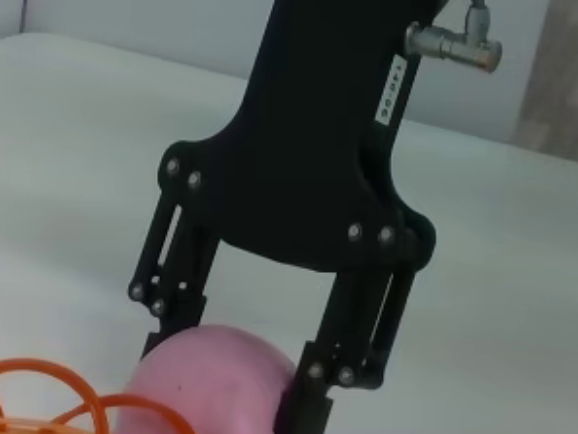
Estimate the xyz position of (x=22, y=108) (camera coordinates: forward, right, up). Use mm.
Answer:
(680, -155, 63)

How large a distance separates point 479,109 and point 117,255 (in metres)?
0.372

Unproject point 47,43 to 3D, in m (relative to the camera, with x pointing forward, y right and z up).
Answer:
(0.829, -0.171, 0.123)

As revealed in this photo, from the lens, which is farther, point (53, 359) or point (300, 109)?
point (53, 359)

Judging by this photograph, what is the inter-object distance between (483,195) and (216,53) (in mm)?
244

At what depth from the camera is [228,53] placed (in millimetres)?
828

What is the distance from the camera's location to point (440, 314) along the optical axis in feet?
1.674

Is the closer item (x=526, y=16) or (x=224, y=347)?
(x=224, y=347)

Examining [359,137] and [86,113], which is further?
[86,113]

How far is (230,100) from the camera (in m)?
0.773

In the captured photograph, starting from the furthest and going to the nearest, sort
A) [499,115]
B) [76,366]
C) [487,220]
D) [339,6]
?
[499,115] > [487,220] > [76,366] > [339,6]

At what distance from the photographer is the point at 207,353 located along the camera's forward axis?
336 millimetres

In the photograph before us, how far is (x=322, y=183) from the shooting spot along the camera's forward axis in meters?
0.309

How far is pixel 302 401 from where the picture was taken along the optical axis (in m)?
0.319

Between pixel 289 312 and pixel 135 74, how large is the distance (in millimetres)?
357

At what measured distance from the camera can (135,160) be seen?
0.626 m

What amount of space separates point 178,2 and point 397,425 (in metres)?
0.480

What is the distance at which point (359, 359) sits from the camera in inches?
12.43

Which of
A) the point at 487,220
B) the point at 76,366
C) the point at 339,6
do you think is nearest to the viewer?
the point at 339,6

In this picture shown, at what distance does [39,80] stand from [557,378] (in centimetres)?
40.2

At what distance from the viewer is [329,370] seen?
317 mm

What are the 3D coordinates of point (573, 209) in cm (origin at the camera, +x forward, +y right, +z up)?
(68.5, 16.1, 0.5)

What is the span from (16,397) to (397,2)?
0.596 ft
